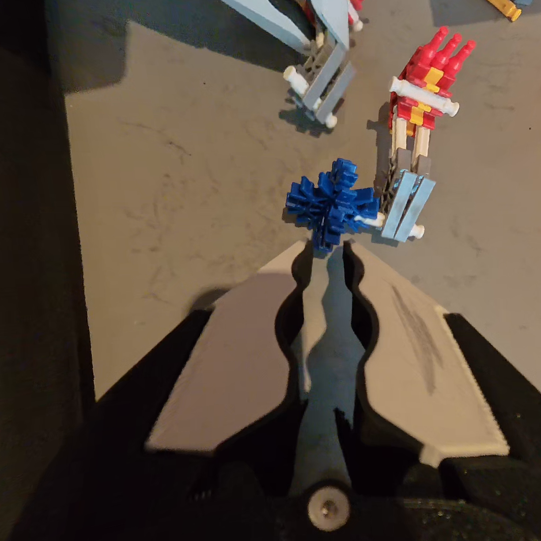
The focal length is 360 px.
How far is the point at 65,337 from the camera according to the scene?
14.7 cm

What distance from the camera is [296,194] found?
0.139 metres

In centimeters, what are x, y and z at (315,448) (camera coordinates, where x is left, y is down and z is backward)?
(-1.9, 7.2, -13.8)

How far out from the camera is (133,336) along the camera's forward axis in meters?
0.158

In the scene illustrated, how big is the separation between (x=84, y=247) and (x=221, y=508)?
146 millimetres

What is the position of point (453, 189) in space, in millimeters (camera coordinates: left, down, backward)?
(-92, -40, -165)

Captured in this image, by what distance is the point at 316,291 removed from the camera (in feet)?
0.515

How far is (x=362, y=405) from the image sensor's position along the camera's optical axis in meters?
0.070

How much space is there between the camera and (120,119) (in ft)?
0.626

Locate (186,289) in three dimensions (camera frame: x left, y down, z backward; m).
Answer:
(0.034, 0.009, -0.162)

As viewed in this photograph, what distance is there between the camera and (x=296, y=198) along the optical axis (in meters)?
0.141

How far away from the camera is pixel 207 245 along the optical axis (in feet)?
0.550

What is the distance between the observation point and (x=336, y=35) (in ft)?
0.536

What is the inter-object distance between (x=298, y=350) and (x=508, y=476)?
10.2 centimetres
